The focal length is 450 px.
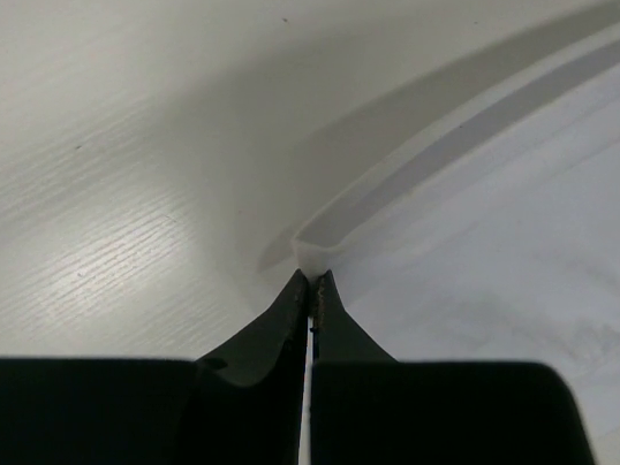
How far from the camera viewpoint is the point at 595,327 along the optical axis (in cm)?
31.6

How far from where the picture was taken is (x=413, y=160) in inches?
10.56

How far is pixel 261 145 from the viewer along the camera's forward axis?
9.88 inches

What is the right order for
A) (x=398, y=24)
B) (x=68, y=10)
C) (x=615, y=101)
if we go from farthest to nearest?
(x=615, y=101), (x=398, y=24), (x=68, y=10)

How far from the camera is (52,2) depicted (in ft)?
0.722

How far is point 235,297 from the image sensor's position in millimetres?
266

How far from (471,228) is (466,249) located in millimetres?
14

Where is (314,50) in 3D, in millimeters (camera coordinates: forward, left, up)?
(246, -2, 100)

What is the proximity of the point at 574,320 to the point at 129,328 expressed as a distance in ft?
0.963

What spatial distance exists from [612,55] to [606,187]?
0.085 m

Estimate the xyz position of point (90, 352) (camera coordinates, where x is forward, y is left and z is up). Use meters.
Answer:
(0.257, 0.122, -0.067)

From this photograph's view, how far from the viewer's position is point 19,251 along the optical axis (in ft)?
0.789

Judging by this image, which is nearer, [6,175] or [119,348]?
[6,175]

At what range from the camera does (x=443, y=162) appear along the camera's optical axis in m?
0.271

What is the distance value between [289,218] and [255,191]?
0.025 m

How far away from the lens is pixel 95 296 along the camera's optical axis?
25.2 centimetres

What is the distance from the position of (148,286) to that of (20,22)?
5.68 inches

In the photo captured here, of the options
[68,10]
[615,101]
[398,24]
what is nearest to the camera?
[68,10]

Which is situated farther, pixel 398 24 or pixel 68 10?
pixel 398 24

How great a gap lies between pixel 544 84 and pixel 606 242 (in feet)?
0.396

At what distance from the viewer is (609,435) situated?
0.344 metres

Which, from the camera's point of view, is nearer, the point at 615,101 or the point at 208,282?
the point at 208,282

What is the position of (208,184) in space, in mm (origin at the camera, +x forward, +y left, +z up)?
(250, 56, 26)
